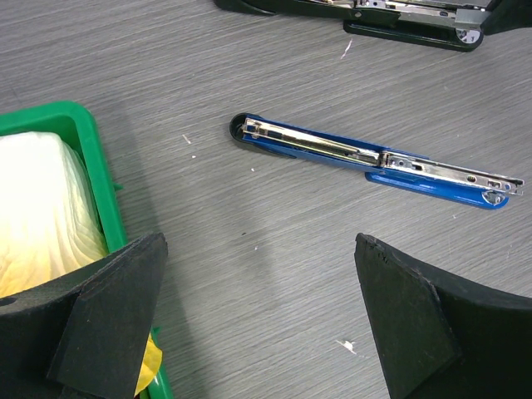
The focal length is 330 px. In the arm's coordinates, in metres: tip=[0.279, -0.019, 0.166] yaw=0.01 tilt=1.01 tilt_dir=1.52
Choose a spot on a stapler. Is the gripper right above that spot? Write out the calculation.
Stapler: at (436, 24)
Spot straight below the gripper: (244, 243)
Offset right in the picture ≈ 0.187 m
Offset up in the picture ≈ 0.215 m
Picture right, in the arm's axes = (cos(yaw), sin(yaw)) = (cos(0.01), sin(0.01)) = (1.000, 0.010)
Picture up, in the arm's axes = (-sin(yaw), cos(yaw)) = (-0.010, 1.000)
Move = offset right · picture right + offset up · picture up = 0.187 · (1.000, 0.010) + 0.215 · (-0.010, 1.000) = (0.185, 0.217) m
Target = tip + move = (0.279, -0.019) + (0.185, 0.217) = (0.464, 0.198) m
Length of the move = √(0.185² + 0.217²) = 0.285 m
Lined up (within 0.02 m)? 0.285 ≥ 0.02, so no
